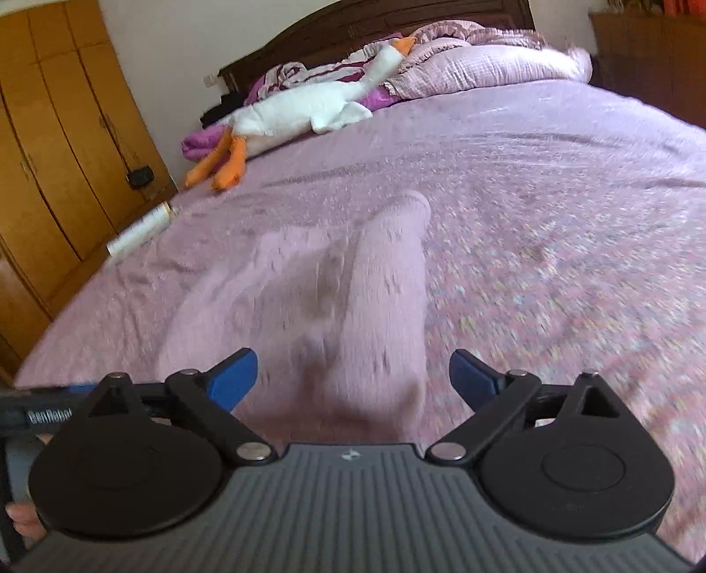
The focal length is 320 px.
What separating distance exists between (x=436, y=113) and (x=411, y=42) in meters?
0.555

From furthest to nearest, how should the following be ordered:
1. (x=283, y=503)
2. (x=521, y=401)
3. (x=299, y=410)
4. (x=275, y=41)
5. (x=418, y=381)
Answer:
(x=275, y=41) > (x=299, y=410) > (x=418, y=381) > (x=521, y=401) > (x=283, y=503)

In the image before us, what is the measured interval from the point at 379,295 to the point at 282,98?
1.164 meters

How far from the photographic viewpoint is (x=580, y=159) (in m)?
0.374

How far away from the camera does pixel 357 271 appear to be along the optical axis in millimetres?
206

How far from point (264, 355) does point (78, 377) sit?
382 mm

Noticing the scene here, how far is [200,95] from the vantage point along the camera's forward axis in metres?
2.056

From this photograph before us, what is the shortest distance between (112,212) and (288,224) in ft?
7.278

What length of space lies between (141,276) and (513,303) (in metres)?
0.615

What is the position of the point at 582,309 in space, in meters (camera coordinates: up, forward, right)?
(-0.024, 0.198, 0.168)

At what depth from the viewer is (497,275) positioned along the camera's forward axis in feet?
0.841

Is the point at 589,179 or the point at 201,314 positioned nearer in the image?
the point at 201,314

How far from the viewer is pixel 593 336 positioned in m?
0.178

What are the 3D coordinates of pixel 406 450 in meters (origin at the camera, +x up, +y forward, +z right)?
(-0.034, 0.057, 0.010)

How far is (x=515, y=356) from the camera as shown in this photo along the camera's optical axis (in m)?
0.189

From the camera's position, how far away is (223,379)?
0.100 m

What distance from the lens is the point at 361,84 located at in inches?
46.18

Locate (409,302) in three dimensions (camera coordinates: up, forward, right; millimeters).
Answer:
(-15, 189, 33)

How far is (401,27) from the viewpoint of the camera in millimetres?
1614

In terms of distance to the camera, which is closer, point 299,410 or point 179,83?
point 299,410

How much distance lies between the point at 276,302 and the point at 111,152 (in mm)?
2600

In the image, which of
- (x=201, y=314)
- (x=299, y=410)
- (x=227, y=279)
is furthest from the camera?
(x=227, y=279)

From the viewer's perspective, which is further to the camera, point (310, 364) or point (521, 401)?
point (310, 364)
